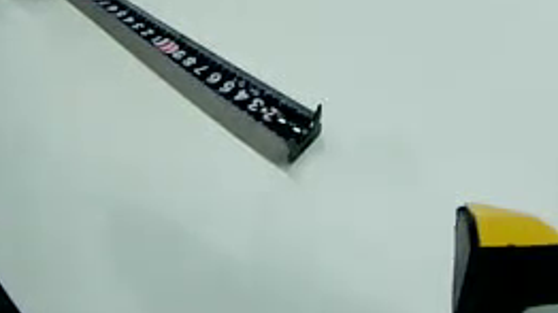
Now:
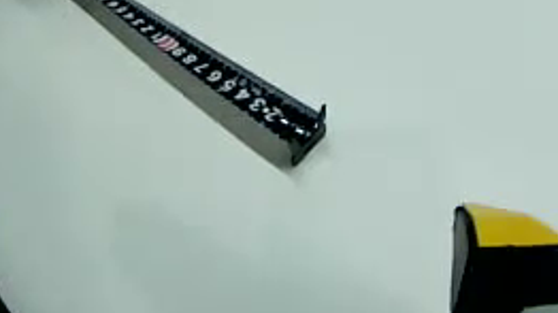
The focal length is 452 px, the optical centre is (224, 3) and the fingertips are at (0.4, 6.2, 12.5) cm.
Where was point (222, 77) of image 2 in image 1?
[221, 79]
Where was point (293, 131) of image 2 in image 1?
[291, 129]
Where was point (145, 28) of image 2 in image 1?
[145, 32]
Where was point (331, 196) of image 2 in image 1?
[327, 193]
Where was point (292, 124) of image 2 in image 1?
[289, 123]
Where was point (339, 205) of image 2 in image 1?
[336, 202]
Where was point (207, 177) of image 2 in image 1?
[207, 174]
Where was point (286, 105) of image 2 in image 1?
[283, 105]
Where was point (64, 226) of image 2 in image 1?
[65, 223]
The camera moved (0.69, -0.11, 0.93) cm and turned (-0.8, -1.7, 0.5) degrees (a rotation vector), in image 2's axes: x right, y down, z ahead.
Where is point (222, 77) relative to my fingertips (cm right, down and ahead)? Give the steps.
In image 1: (221, 79)
Lens distortion: small
Corrected for the turn = (221, 79) rotated by (0.8, 1.7, -0.5) degrees = (235, 73)
Disparity in x = 235 - 222 = 13 px
Pixels from centre = 235 - 224 = 11 px
Depth = (focal length * move right - pixels from centre * move ahead) / disparity = (452 * 0.69 - 11 * 0.93) / 13 = (311.88 - 10.23) / 13 = 301.65 / 13 = 23.2 cm
Right of the camera = (x - centre x) * depth / focal length = (222 - 224) * 23.2 / 452 = -0.1 cm
Down from the camera = (y - centre y) * depth / focal length = (77 - 3) * 23.2 / 452 = 3.8 cm
From the fingertips = (right, down, depth) - fingertips = (-0.1, 3.8, 23.2) - (0.4, 6.2, 12.5) = (-0.5, -2.4, 10.7) cm
Between the fingers? no
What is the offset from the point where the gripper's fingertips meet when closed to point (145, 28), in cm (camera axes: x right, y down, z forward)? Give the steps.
In image 1: (145, 32)
Lens distortion: small
Corrected for the turn = (145, 32) rotated by (0.8, 1.7, -0.5) degrees = (159, 26)
Disparity in x = 159 - 145 = 14 px
Pixels from centre = 159 - 224 = -65 px
Depth = (focal length * move right - pixels from centre * move ahead) / disparity = (452 * 0.69 - (-65) * 0.93) / 14 = (311.88 - (-60.45)) / 14 = 372.33 / 14 = 26.6 cm
Right of the camera = (x - centre x) * depth / focal length = (145 - 224) * 26.6 / 452 = -4.6 cm
Down from the camera = (y - centre y) * depth / focal length = (28 - 3) * 26.6 / 452 = 1.5 cm
From the fingertips = (right, down, depth) - fingertips = (-4.6, 1.5, 26.6) - (0.4, 6.2, 12.5) = (-5.0, -4.7, 14.1) cm
Between the fingers? no
